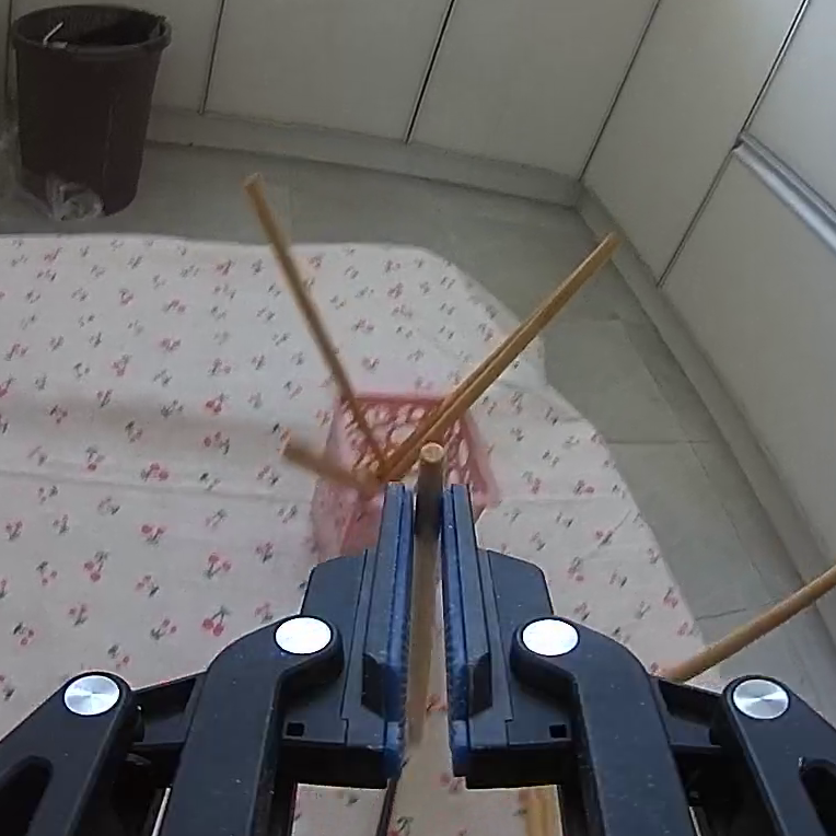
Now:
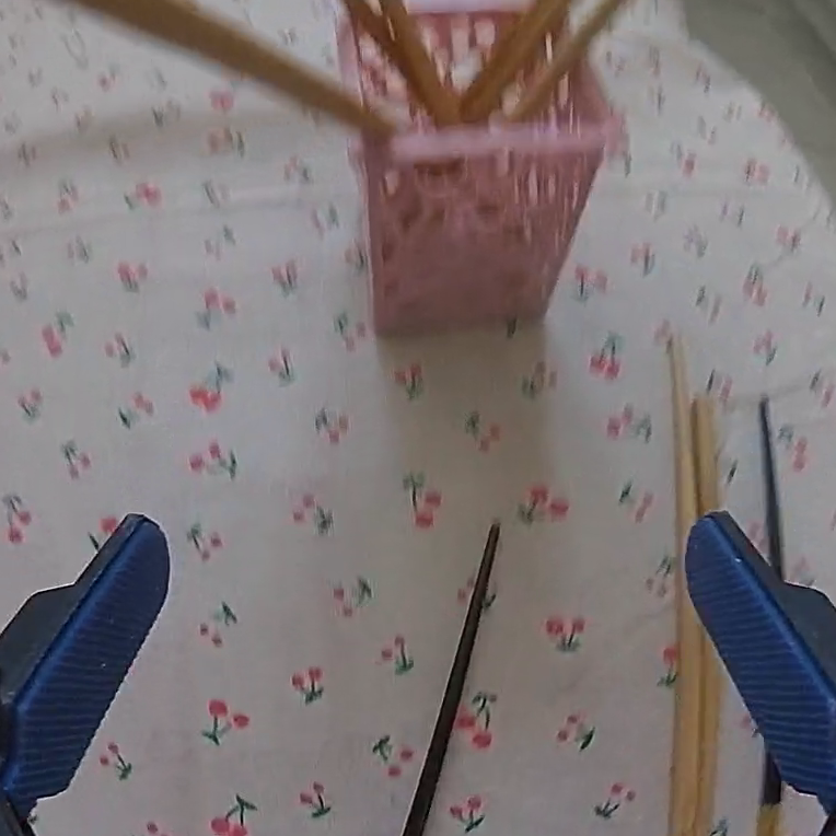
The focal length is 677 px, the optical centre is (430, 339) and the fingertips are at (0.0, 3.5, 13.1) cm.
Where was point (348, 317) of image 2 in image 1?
[307, 582]
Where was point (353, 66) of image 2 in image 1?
[339, 437]
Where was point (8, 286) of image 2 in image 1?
[51, 520]
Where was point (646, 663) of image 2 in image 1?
[505, 801]
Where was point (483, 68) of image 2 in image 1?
[413, 432]
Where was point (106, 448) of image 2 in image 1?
[141, 653]
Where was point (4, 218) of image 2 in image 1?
[40, 463]
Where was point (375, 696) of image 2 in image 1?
[335, 818]
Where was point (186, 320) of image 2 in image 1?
[195, 572]
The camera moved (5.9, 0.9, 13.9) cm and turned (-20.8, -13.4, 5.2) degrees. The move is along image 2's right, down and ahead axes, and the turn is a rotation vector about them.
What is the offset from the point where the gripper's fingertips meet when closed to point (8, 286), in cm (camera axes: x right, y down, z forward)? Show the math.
Same point in image 1: (51, 520)
Lens distortion: large, but it mostly cancels out here
Corrected for the turn = (51, 520) rotated by (20.8, 13.4, -5.2) degrees = (252, 287)
Disparity in x = 252 - 8 = 244 px
Pixels from centre = 252 - 430 = -178 px
Depth = (focal length · move right - pixels from centre · move ahead) / disparity = (677 · 5.9 - (-178) · 13.9) / 244 = (3994.3 - (-2474.2)) / 244 = 6468.5 / 244 = 26.5 cm
Right of the camera ≈ -19.3 cm
Down from the camera ≈ -2.5 cm
Offset = (right, down, depth) - fingertips = (-19.3, -2.5, 26.5) - (0.0, 3.5, 13.1) = (-19.3, -6.0, 13.4) cm
Is that point where the fingertips would close? no
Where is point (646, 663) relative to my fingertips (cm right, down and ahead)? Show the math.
Same point in image 1: (505, 801)
Lens distortion: too large to triangulate
Depth ≈ 20.3 cm
Right of the camera ≈ 7.3 cm
Down from the camera ≈ 11.0 cm
Offset = (right, down, depth) - fingertips = (7.3, 11.0, 20.3) - (0.0, 3.5, 13.1) = (7.3, 7.5, 7.2) cm
Is that point where the fingertips would close? no
